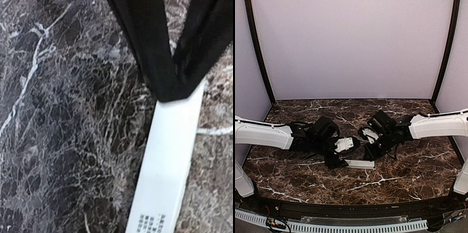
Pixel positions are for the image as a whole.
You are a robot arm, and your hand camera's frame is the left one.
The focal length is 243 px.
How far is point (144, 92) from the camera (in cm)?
18.7
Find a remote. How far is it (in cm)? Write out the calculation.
Location: (161, 185)
Opposite edges: (138, 177), (184, 188)
Size in pixels = √((184 - 138)² + (188 - 177)²) = 47 px
Physical size ≈ 2.9 cm
Depth = focal length · physical size / size in pixels = 243 · 2.9 / 47 = 15.0 cm
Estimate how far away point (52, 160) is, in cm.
19.1
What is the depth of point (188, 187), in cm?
16.6
